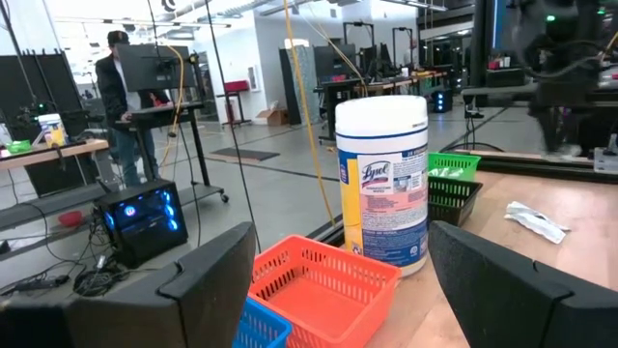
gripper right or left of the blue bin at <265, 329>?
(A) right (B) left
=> (A) right
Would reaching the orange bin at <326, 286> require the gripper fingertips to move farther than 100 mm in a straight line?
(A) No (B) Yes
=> (B) Yes
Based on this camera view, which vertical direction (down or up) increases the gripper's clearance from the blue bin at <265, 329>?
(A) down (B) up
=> (B) up
